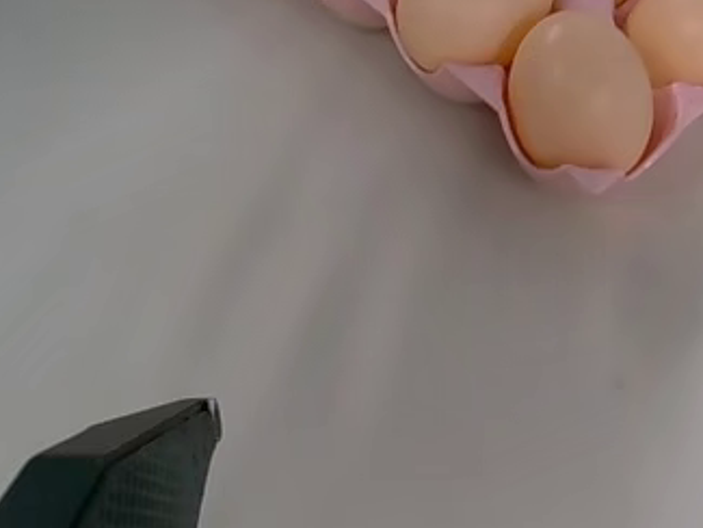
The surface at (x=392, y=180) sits 25.8 centimetres from the camera.
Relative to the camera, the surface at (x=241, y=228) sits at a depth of 24.8 centimetres.
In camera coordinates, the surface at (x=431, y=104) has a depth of 27.5 centimetres.
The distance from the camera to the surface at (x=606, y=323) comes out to 22.7 centimetres.
